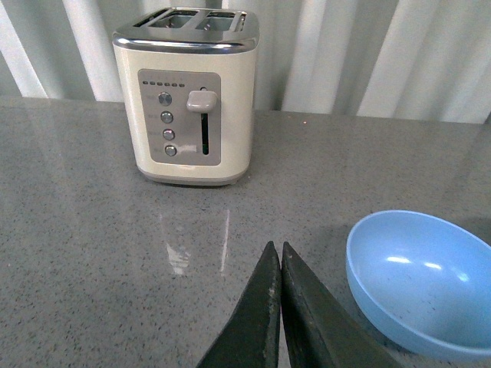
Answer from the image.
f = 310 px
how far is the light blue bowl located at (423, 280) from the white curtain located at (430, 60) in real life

Close to 18.7 inches.

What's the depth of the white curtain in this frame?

Depth: 22.6 inches.

